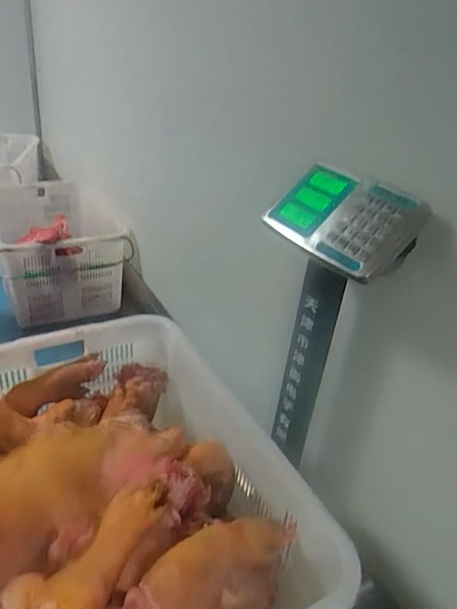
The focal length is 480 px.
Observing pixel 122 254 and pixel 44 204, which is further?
pixel 44 204

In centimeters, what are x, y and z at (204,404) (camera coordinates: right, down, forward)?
(-4.5, 19.4, 93.2)

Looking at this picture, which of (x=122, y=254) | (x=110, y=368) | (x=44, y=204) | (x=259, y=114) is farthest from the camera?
(x=44, y=204)

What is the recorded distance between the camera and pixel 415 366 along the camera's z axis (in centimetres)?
76.3

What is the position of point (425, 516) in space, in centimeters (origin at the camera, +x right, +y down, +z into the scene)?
(32.1, 34.6, 78.9)

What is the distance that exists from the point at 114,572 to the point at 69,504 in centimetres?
26.0

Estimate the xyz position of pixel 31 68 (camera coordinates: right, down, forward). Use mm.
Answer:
(-906, -1088, 2224)

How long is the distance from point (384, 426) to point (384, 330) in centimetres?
17.7

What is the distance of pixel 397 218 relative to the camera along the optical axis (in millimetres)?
659

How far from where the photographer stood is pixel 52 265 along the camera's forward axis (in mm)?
1761

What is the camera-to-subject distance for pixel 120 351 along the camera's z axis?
41.64 inches

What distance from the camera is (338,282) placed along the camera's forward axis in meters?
0.751

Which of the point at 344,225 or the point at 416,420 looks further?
the point at 416,420

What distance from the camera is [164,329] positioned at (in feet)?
3.501

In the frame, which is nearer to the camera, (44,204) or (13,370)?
(13,370)

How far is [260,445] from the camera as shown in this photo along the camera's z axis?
31.39 inches

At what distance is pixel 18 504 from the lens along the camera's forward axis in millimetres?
354

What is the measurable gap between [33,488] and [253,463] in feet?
1.653

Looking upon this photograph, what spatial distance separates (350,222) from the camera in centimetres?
69.3

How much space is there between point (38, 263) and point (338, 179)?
1252 mm

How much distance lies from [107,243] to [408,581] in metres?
1.450

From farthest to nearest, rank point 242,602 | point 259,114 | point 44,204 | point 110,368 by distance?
1. point 44,204
2. point 259,114
3. point 110,368
4. point 242,602

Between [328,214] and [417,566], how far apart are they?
1.928 feet
